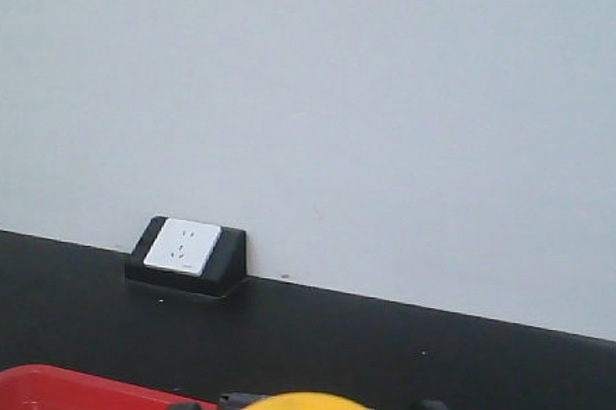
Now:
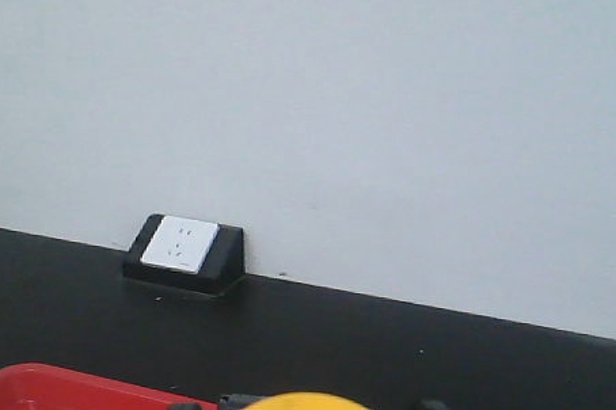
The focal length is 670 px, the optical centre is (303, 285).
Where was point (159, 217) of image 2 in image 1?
[162, 220]
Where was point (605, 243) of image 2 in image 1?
[606, 245]
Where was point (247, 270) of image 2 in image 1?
[249, 272]
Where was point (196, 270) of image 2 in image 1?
[198, 272]
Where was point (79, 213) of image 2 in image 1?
[82, 216]
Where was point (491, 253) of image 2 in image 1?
[492, 255]
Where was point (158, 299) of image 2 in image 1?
[160, 301]
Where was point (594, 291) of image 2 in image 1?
[595, 293]
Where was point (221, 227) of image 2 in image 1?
[224, 229]
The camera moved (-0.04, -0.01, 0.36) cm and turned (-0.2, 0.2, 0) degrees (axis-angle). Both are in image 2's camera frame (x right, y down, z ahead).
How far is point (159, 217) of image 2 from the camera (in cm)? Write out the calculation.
Same point in image 1: (162, 220)
Lens distortion: small
Without the rotation = (162, 220) rotated by (0.2, -0.2, 0) degrees = (160, 218)
Shift in x = 160 − 159 = 1 px, too small to triangulate
Estimated depth ≈ 96.9 cm
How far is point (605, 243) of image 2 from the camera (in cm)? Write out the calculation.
Same point in image 1: (606, 245)
Lens distortion: small
Without the rotation = (606, 245) rotated by (0.2, -0.2, 0) degrees = (603, 243)
Shift in x = 603 − 605 = -2 px, too small to triangulate
Estimated depth ≈ 79.6 cm
